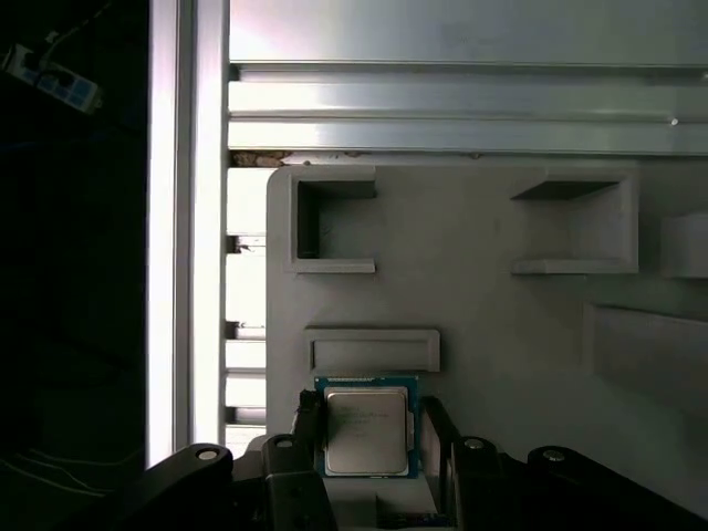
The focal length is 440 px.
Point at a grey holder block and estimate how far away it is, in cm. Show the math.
Pixel: (337, 351)
Edges: (306, 351), (439, 351)
Size in the image = 439 − 306 = 133 px
True size ≈ 5.6 cm
Distance from the camera = focal length × true size / size in the image = 440 × 5.6 / 133 = 18.5 cm
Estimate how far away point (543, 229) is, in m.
0.193
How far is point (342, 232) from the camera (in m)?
0.196
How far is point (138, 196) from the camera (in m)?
1.046
